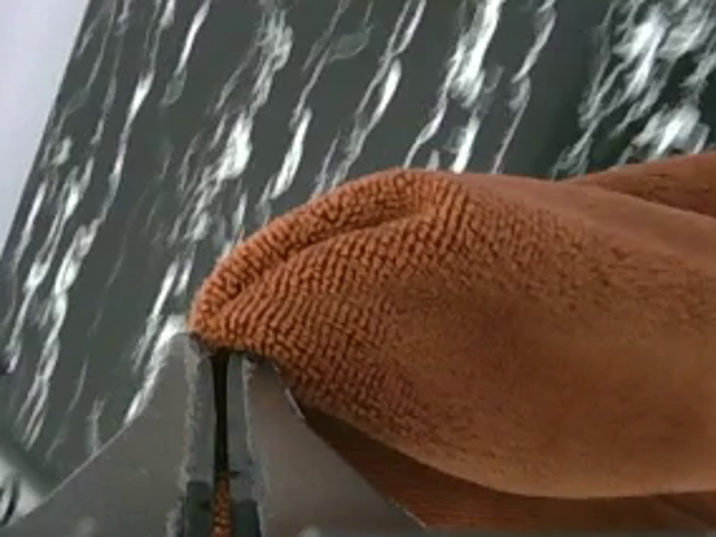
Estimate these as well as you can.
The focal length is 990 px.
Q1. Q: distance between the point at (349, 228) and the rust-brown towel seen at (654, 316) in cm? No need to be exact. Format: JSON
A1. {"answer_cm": 5}

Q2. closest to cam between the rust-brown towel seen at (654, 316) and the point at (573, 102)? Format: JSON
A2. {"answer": "rust-brown towel seen at (654, 316)"}

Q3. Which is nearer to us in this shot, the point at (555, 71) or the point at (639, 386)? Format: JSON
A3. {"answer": "point at (639, 386)"}

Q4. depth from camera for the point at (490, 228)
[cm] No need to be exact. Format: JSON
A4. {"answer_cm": 16}

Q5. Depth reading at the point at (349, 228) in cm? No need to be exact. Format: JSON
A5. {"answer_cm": 15}

